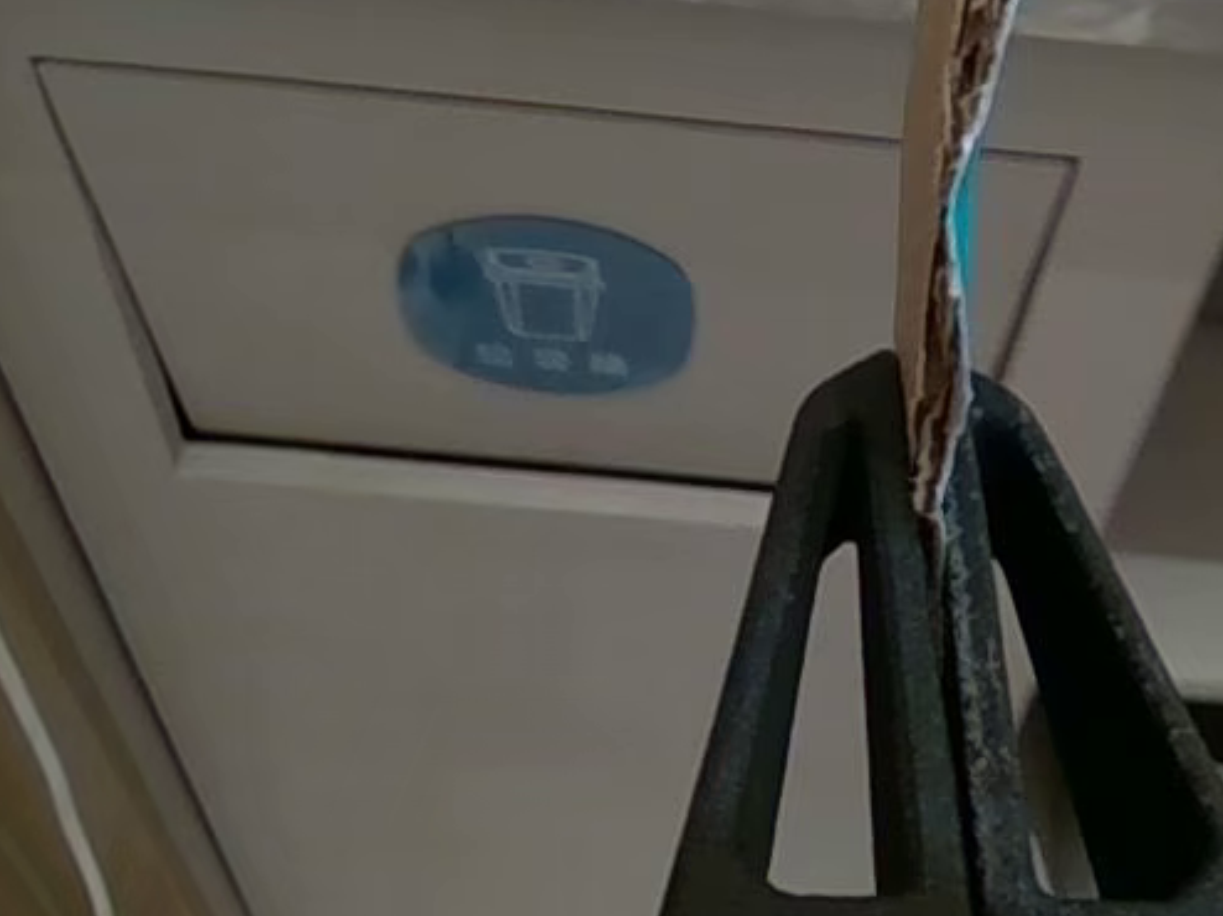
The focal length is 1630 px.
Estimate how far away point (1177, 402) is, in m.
0.839
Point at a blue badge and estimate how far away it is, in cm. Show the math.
Location: (543, 303)
Opposite edges: (399, 286), (693, 323)
Span in the image = √((693 - 399)² + (323 - 286)²) = 296 px
Physical span ≈ 9.8 cm
Distance from the camera = focal length × physical span / span in the image = 1630 × 9.8 / 296 = 54.0 cm
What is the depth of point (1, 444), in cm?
57.6
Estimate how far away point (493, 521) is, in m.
0.635
